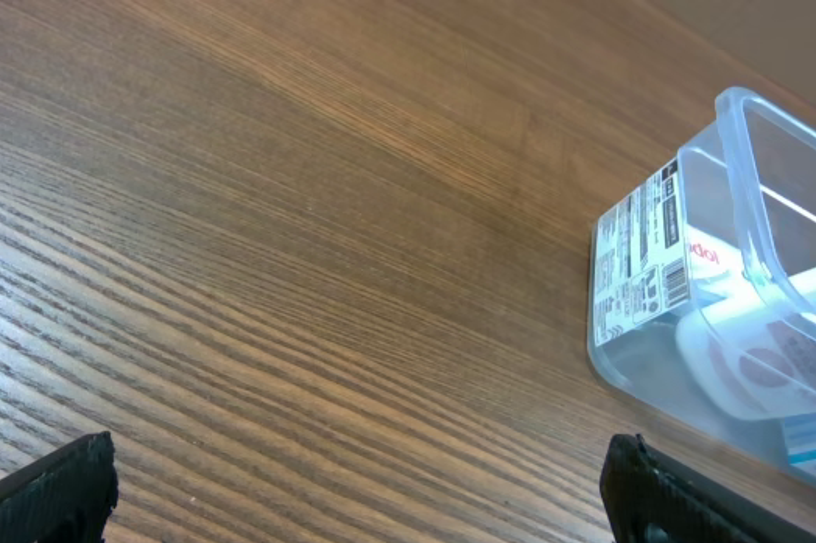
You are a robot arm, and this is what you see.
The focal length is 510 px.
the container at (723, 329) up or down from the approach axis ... down
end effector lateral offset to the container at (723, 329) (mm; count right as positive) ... +143
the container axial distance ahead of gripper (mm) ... 100
